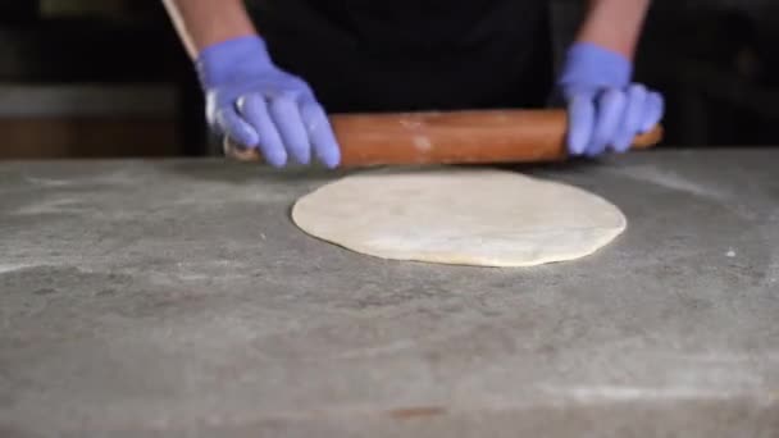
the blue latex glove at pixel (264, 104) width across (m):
0.083
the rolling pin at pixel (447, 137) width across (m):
0.044
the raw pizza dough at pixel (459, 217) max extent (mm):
311
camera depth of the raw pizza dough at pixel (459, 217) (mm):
1288
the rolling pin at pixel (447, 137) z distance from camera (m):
1.317
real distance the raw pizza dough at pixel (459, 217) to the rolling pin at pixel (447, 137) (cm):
8.1
